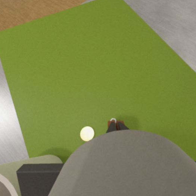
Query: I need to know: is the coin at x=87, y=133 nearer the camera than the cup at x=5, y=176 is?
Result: No.
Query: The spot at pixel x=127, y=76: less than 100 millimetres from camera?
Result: No.
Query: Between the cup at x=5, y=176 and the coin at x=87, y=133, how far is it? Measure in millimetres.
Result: 99 millimetres.
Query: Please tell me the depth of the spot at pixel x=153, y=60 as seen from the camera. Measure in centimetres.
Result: 19.8 centimetres.
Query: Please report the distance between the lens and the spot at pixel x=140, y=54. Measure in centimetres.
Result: 20.5 centimetres.
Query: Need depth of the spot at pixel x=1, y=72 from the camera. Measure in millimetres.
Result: 214 millimetres.
